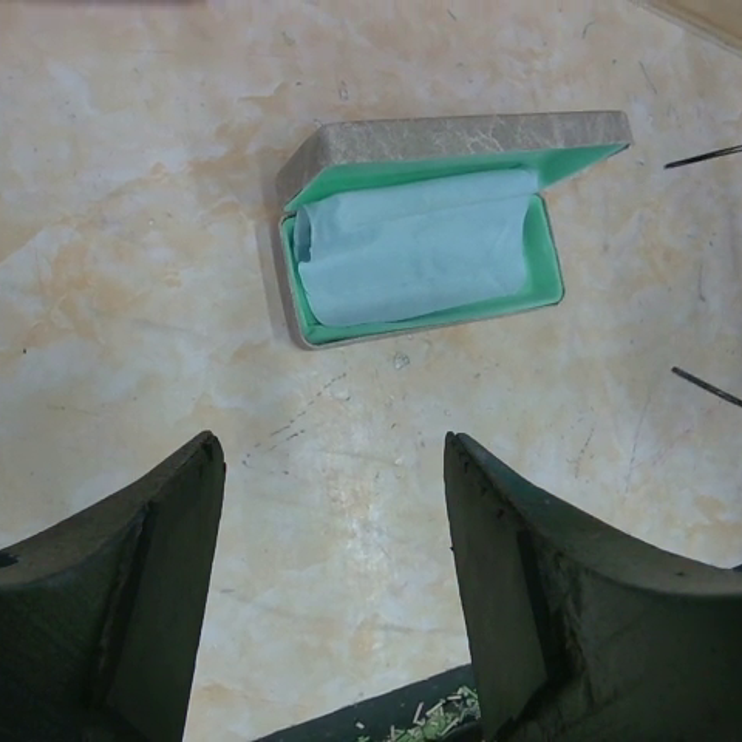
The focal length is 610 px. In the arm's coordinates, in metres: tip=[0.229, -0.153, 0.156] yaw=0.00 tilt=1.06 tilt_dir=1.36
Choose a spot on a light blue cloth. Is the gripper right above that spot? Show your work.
Light blue cloth: pixel (410, 251)
Going straight down, the gripper lands at: (231, 455)
Gap right in the picture ~ 0.090 m
Gap up in the picture ~ 0.107 m
Picture right, in the arm's axes = (cos(yaw), sin(yaw)) = (cos(0.00), sin(0.00)) = (1.000, 0.000)
Picture up, in the arm's axes = (-sin(yaw), cos(yaw)) = (0.000, 1.000)
Move = gap right * picture right + gap up * picture up = 0.090 * (1.000, 0.000) + 0.107 * (0.000, 1.000) = (0.090, 0.107) m
New position = tip + move = (0.229, -0.153) + (0.090, 0.107) = (0.319, -0.046) m
Length of the move = sqrt(0.090**2 + 0.107**2) = 0.140 m
Lined up (within 0.02 m)? 0.140 >= 0.02, so no
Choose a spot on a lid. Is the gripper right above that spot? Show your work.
Lid: pixel (351, 155)
Going straight down, the gripper lands at: (231, 455)
Gap right in the picture ~ 0.026 m
Gap up in the picture ~ 0.109 m
Picture right, in the arm's axes = (cos(yaw), sin(yaw)) = (cos(0.00), sin(0.00)) = (1.000, 0.000)
Picture up, in the arm's axes = (-sin(yaw), cos(yaw)) = (0.000, 1.000)
Move = gap right * picture right + gap up * picture up = 0.026 * (1.000, 0.000) + 0.109 * (0.000, 1.000) = (0.026, 0.109) m
New position = tip + move = (0.229, -0.153) + (0.026, 0.109) = (0.255, -0.044) m
Length of the move = sqrt(0.026**2 + 0.109**2) = 0.112 m
Lined up (within 0.02 m)? 0.112 >= 0.02, so no
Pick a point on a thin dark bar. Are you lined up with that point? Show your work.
Thin dark bar: pixel (688, 377)
Going straight down, the gripper lands at: (231, 455)
Gap right in the picture ~ 0.299 m
Gap up in the picture ~ 0.052 m
Picture right, in the arm's axes = (cos(yaw), sin(yaw)) = (cos(0.00), sin(0.00)) = (1.000, 0.000)
Picture up, in the arm's axes = (-sin(yaw), cos(yaw)) = (0.000, 1.000)
Move = gap right * picture right + gap up * picture up = 0.299 * (1.000, 0.000) + 0.052 * (0.000, 1.000) = (0.299, 0.052) m
New position = tip + move = (0.229, -0.153) + (0.299, 0.052) = (0.528, -0.101) m
Length of the move = sqrt(0.299**2 + 0.052**2) = 0.303 m
Lined up (within 0.02 m)? 0.303 >= 0.02, so no
